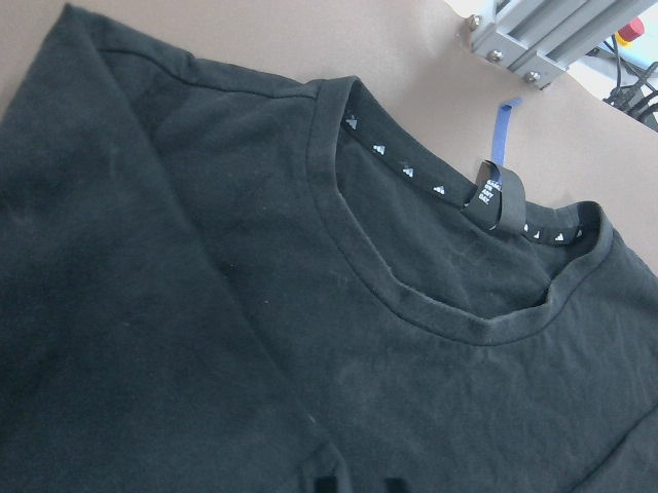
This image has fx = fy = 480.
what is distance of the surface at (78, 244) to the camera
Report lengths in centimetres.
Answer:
18.9
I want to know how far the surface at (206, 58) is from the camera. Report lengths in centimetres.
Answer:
24.0
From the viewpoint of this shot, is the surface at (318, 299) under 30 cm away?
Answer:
Yes.
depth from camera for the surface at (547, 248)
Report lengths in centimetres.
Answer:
30.0
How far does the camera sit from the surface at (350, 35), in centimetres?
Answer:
28.2
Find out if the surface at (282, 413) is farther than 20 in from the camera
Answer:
No.
